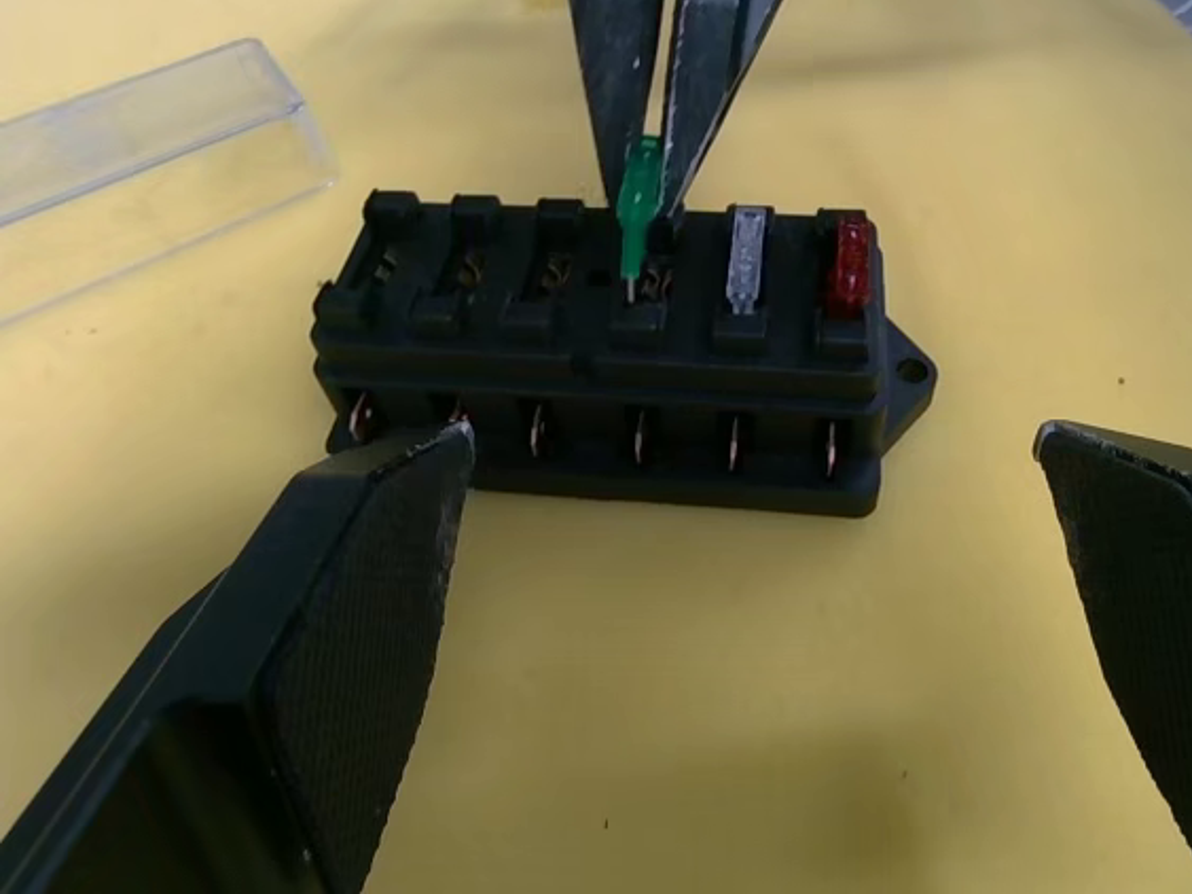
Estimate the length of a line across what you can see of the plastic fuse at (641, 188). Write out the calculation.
Physical span: about 2.2 cm
Edge pixels: (620, 277), (654, 135)
Span in pixels = sqrt((654 - 620)^2 + (277 - 135)^2) = 146 px
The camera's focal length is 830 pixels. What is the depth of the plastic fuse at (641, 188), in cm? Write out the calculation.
Depth = focal length * physical span / span in pixels = 830 * 2.2 / 146 = 12.5 cm
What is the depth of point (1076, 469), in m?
0.091
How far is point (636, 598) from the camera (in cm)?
12.6
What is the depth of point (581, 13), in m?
0.115
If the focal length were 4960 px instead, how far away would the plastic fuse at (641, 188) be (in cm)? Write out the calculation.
Depth = focal length * physical span / span in pixels = 4960 * 2.2 / 146 = 74.7 cm
